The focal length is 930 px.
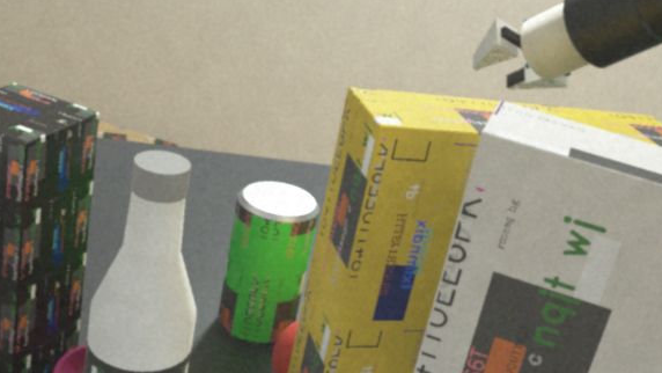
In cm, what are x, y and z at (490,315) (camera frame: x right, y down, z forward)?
(7.7, 6.2, 44.6)

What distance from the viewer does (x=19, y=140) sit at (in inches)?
21.88

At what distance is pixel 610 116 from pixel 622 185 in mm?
181

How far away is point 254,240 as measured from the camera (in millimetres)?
727

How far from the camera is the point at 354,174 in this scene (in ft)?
1.667

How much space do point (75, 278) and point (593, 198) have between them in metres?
0.392

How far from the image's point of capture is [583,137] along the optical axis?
437 mm

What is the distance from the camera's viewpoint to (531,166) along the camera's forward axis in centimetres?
41.4

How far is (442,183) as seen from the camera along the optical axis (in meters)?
0.504

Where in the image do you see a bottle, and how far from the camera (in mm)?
(138,346), 515 mm

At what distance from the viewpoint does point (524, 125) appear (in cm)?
43.5

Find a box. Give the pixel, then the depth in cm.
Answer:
[26,231], 58.4 cm

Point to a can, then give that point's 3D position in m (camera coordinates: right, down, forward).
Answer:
[266, 261], at (-0.050, 0.059, 0.731)

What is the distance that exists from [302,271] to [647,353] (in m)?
0.369

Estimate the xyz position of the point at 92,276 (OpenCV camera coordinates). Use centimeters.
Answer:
(-20.8, 7.8, 81.5)

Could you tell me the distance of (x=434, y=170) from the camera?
19.63 inches
